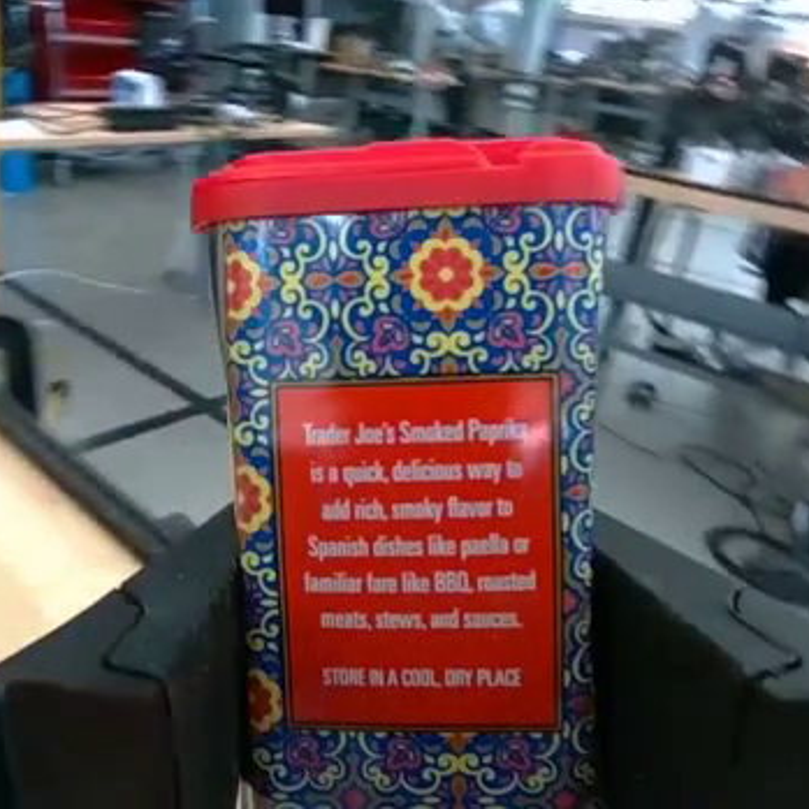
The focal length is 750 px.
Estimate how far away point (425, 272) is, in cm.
7.3
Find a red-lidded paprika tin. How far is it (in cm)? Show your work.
Location: (409, 251)
Edges: (236, 476), (591, 472)
Apparent size = sqrt((591 - 236)**2 + (476 - 472)**2) = 355 px
Actual size ~ 3.6 cm
Distance from the camera = focal length * actual size / apparent size = 750 * 3.6 / 355 = 7.6 cm
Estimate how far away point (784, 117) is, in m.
2.285
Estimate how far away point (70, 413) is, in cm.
226.0
